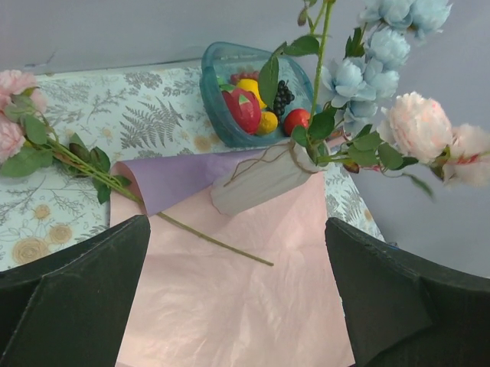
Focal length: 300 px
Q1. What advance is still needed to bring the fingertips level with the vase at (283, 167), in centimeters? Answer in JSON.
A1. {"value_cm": 23.8}

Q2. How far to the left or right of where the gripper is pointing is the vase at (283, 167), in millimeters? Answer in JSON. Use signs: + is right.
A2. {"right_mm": 69}

